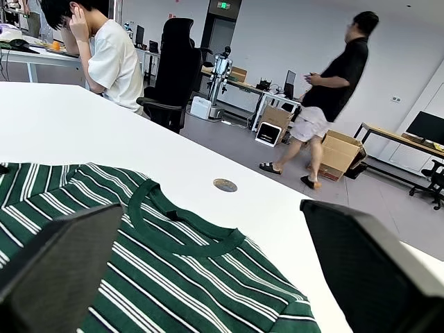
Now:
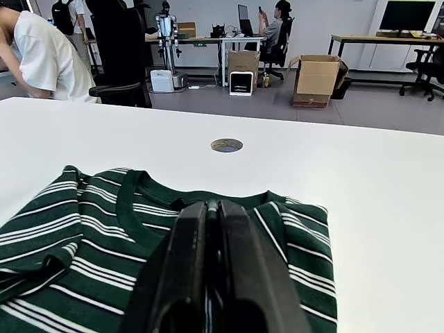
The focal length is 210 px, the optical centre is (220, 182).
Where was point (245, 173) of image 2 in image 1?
[229, 211]
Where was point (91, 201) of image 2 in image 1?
[114, 190]
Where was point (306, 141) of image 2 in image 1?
[288, 205]
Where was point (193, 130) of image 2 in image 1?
[206, 164]
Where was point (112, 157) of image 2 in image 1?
[137, 163]
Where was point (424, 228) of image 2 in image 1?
hidden
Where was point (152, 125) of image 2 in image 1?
[176, 149]
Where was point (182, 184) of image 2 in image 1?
[180, 201]
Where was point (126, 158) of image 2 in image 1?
[147, 167]
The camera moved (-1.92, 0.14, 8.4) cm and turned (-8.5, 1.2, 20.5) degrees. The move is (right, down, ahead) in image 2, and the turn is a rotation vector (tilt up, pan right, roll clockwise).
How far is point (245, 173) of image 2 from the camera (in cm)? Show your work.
In image 1: (229, 211)
Lens distortion: small
Corrected for the turn = (229, 211) rotated by (8.5, -1.2, -20.5) degrees = (229, 176)
Parallax in x = 229 − 245 = -16 px
Pixels from centre = 229 − 220 = 9 px
Depth = (focal length × move right − pixels from centre × move ahead) / parallax = (210 × (-1.92) − 9 × 8.4) / (-16) = (-403.2 − 75.6) / (-16) = -478.8 / (-16) = 29.9 cm
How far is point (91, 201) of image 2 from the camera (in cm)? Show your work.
In image 1: (114, 190)
Lens distortion: small
Corrected for the turn = (114, 190) rotated by (8.5, -1.2, -20.5) degrees = (113, 197)
Parallax in x = 113 − 91 = 22 px
Pixels from centre = 113 − 220 = -107 px
Depth = (focal length × move right − pixels from centre × move ahead) / parallax = (210 × (-1.92) − (-107) × 8.4) / 22 = (-403.2 − (-898.8)) / 22 = 495.6 / 22 = 22.5 cm
